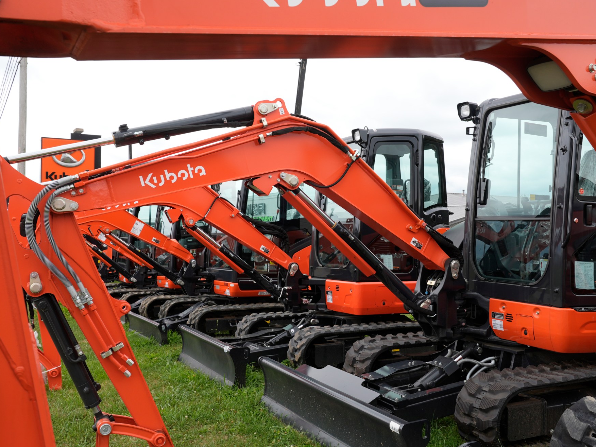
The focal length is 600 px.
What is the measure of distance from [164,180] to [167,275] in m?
7.76

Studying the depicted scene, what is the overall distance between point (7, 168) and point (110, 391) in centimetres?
300

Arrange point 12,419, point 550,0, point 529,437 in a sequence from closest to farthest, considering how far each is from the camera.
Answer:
point 12,419
point 550,0
point 529,437

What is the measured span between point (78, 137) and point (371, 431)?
23.5 ft

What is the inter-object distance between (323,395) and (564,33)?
3.53 m

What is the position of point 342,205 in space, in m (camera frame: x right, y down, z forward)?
(0.41, -0.17, 5.48)

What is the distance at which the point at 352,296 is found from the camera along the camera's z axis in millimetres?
7489

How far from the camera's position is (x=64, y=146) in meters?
4.48

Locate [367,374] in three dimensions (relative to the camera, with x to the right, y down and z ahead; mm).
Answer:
(602, 1316, 5180)

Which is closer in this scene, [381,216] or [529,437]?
[529,437]

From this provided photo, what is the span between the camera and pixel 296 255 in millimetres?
9445

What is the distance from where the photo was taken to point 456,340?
5406mm

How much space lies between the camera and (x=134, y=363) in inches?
172

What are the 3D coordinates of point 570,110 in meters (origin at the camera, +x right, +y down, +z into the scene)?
(1.09, -0.45, 2.34)

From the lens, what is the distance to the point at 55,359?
22.8 ft

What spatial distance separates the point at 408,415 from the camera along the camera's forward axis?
15.0 ft

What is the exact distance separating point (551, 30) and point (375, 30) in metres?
0.68

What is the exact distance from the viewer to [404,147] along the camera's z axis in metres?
7.86

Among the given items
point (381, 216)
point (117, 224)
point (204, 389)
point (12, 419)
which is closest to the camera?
point (12, 419)

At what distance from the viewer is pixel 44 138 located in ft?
36.1

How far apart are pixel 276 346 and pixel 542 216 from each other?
3.63 m

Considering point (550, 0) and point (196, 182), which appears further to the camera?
point (196, 182)

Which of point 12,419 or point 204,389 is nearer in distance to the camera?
point 12,419
